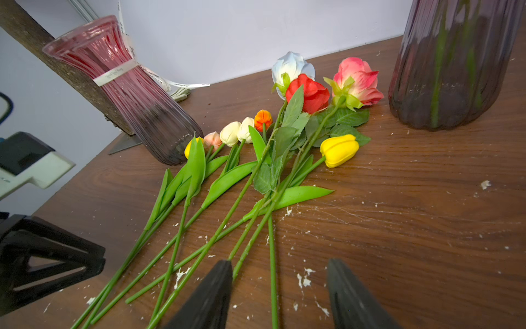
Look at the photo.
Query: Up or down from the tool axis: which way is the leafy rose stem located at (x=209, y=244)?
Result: down
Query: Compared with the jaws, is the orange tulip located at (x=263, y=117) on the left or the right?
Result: left
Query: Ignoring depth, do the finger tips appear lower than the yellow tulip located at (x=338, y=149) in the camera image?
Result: yes
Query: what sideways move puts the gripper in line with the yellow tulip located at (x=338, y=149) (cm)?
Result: right: 8.0 cm
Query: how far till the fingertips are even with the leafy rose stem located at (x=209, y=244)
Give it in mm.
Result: 94 mm
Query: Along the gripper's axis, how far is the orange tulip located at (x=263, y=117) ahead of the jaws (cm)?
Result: 26.3 cm
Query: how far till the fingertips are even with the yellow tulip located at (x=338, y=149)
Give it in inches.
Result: 5.6 in
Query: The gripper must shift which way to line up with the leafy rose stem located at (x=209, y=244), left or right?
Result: left
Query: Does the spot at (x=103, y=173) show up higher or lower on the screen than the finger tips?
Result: higher
